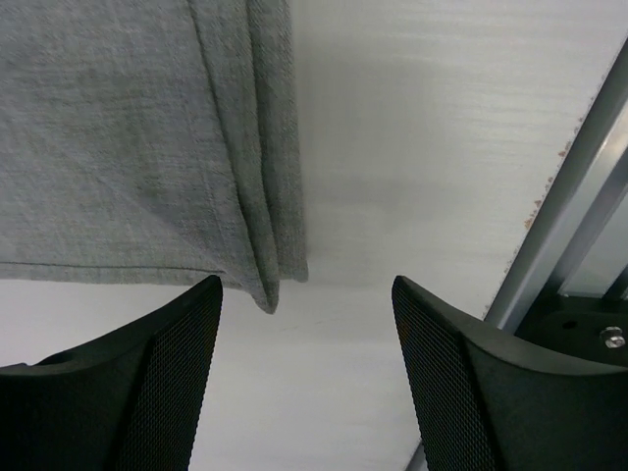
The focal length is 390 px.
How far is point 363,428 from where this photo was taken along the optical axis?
0.940 ft

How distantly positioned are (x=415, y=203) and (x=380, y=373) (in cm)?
12.7

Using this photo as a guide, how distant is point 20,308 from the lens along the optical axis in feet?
0.701

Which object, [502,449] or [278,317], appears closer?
[502,449]

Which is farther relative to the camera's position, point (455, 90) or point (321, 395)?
point (321, 395)

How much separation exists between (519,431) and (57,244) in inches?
7.69

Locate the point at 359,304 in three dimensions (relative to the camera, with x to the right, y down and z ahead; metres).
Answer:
(0.023, 0.034, 0.195)

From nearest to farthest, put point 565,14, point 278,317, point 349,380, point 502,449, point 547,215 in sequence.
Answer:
point 502,449, point 565,14, point 547,215, point 278,317, point 349,380

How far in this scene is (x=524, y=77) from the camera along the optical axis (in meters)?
0.121

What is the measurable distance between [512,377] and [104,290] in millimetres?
197

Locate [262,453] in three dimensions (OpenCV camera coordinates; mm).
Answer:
(-45, 186, 329)

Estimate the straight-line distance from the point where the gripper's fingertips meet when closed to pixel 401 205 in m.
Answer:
0.050

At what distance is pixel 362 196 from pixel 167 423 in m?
0.103

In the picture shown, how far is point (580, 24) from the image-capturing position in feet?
0.365

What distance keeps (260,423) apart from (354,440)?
7.6 centimetres

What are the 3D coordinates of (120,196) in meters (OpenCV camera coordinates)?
(-0.080, -0.017, 0.158)

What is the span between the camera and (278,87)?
0.407 ft

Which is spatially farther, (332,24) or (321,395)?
(321,395)

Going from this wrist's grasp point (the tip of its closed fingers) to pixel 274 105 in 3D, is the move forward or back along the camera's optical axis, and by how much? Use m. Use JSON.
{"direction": "back", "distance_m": 0.021}

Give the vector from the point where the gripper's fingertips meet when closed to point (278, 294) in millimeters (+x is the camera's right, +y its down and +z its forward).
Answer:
(-14, 9, 34)

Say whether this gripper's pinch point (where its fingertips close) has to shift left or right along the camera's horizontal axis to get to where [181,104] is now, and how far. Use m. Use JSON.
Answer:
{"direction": "left", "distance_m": 0.041}

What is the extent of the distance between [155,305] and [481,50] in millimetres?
187

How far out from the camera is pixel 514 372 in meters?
0.062

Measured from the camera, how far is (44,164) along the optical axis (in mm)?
150

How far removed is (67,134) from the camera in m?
0.138

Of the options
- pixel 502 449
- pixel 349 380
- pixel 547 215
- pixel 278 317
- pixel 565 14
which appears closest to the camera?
pixel 502 449

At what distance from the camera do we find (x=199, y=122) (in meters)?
0.129
